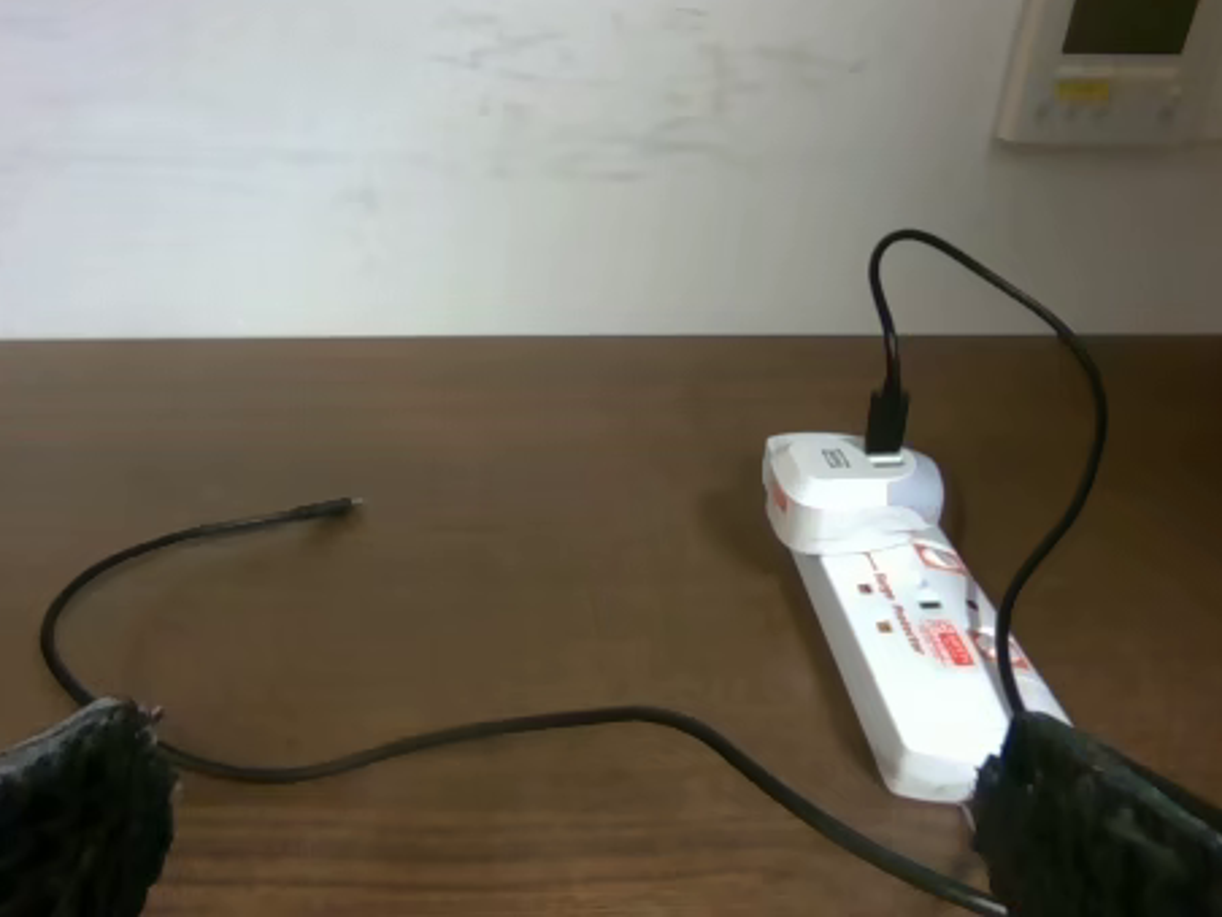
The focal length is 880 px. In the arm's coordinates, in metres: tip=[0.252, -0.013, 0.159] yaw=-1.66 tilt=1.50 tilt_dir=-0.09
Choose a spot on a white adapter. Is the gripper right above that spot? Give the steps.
White adapter: pixel (855, 507)
Spot straight below the gripper: below the image
Offset right in the image ~ 0.114 m
Offset up in the image ~ 0.234 m
Image right, in the arm's axes = (cos(yaw), sin(yaw)) = (cos(-1.66), sin(-1.66)) = (-0.089, -0.996)
Image up, in the arm's axes = (-sin(yaw), cos(yaw)) = (0.996, -0.089)
Move = offset right * image right + offset up * image up = 0.114 * (-0.089, -0.996) + 0.234 * (0.996, -0.089) = (0.223, -0.134) m
New position = tip + move = (0.252, -0.013) + (0.223, -0.134) = (0.475, -0.147) m
Distance to move = sqrt(0.223**2 + (-0.134)**2) = 0.260 m
Lined up (within 0.02 m)? 0.260 >= 0.02, so no
